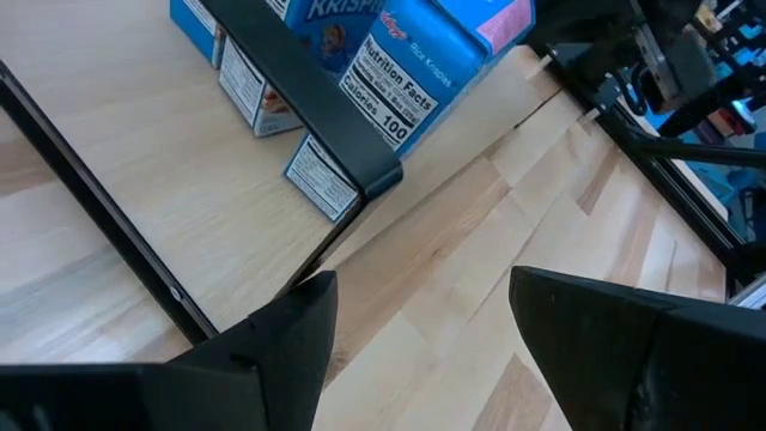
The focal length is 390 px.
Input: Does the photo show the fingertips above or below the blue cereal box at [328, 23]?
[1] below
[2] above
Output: 1
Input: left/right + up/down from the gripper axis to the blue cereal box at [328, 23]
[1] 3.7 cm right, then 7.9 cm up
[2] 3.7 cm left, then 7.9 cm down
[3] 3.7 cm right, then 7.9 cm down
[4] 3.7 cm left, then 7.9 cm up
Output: 4
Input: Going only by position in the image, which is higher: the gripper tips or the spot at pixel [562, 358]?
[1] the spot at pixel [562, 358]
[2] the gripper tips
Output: 2
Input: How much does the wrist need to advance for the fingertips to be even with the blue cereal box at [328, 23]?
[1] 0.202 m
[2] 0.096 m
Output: 2
